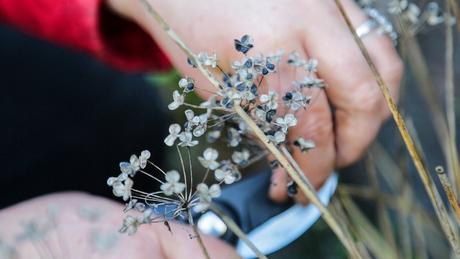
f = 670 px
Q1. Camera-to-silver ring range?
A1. approximately 10.2 inches

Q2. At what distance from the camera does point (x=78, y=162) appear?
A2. approximately 13.1 inches

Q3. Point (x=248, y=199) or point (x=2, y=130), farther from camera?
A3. point (x=2, y=130)

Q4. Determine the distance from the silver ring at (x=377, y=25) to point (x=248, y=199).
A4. approximately 3.5 inches

